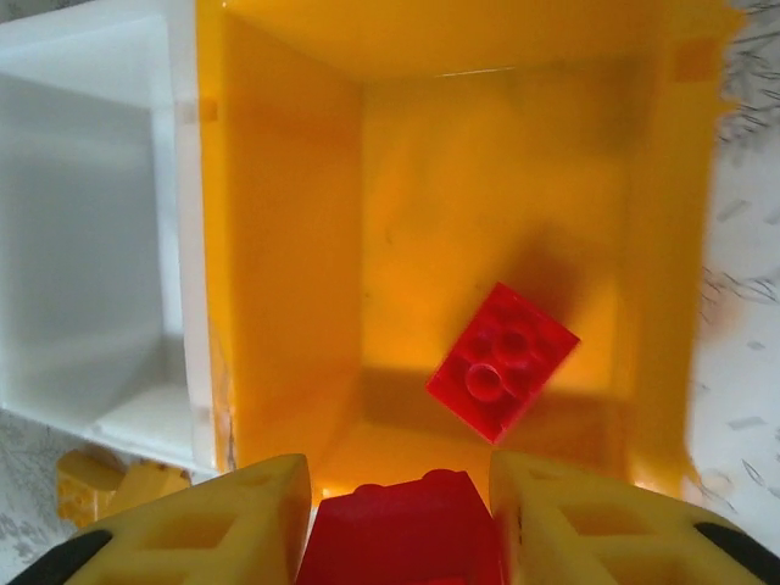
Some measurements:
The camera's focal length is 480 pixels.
The white rectangular plastic bin at pixel (87, 244) or the orange rectangular plastic bin at pixel (280, 244): which one is nearer the fingertips?
The orange rectangular plastic bin
what depth is the red plastic lego brick at pixel (394, 541) at
(in centimeters) Round it. Spell it out.
Eight centimetres
